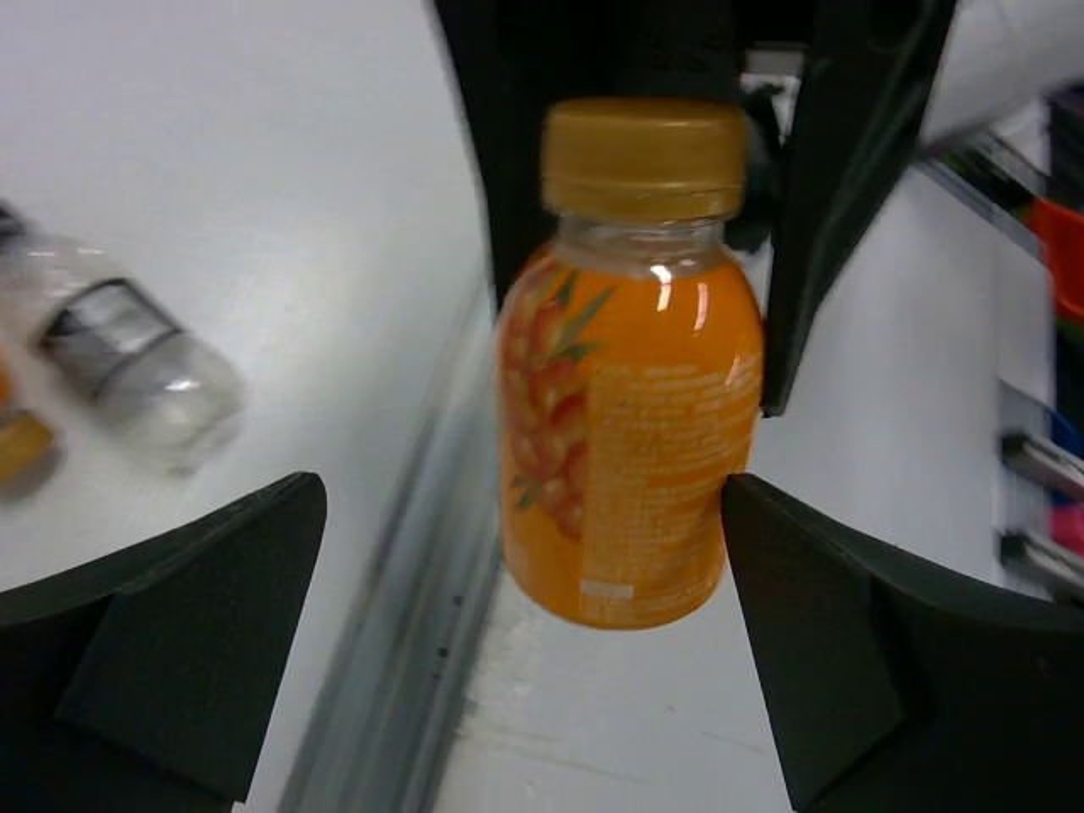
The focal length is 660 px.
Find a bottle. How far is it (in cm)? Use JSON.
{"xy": [630, 337], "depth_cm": 13.2}
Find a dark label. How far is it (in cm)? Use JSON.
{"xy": [107, 326], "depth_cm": 31.1}
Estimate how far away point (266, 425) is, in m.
0.384
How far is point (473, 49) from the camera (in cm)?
14.5
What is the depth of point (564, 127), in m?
0.136
